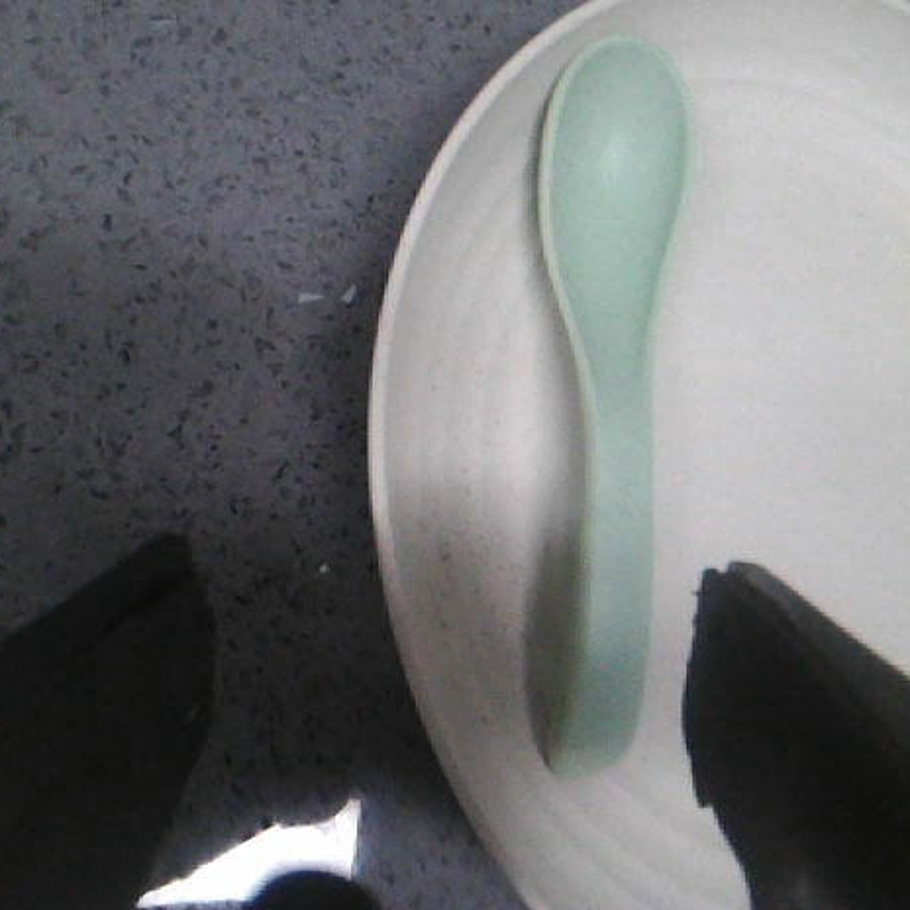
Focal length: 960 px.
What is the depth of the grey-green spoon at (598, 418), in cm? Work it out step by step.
Physical size ≈ 14.7 cm
Endpoints: (580, 770), (619, 36)
Size in the image = √((619 − 580)² + (770 − 36)²) = 735 px
Distance from the camera = focal length × physical size ÷ size in the image = 960 × 14.7 ÷ 735 = 19.2 cm
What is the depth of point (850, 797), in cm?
8.1
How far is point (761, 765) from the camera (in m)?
0.097
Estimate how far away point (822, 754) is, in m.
0.085
